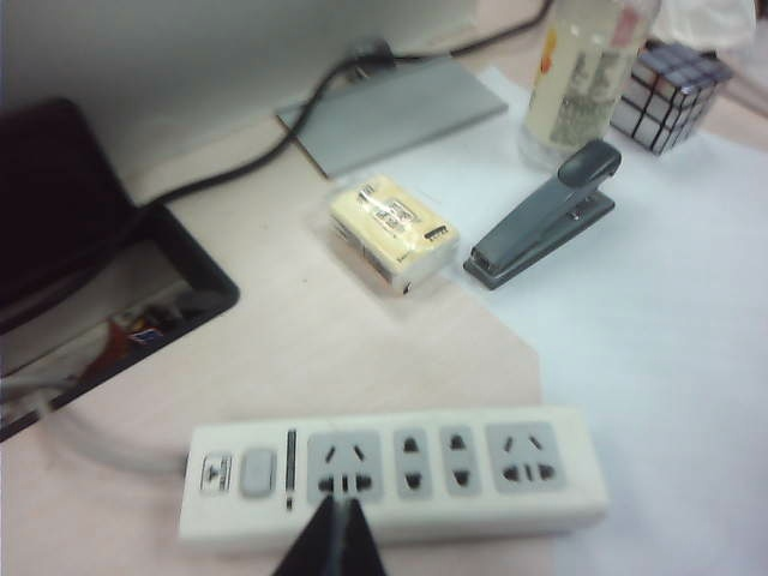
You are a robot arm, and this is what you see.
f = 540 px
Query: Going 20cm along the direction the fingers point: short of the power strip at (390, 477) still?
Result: No.
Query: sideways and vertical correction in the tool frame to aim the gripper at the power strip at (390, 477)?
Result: Right 0.6cm, then down 12.1cm.
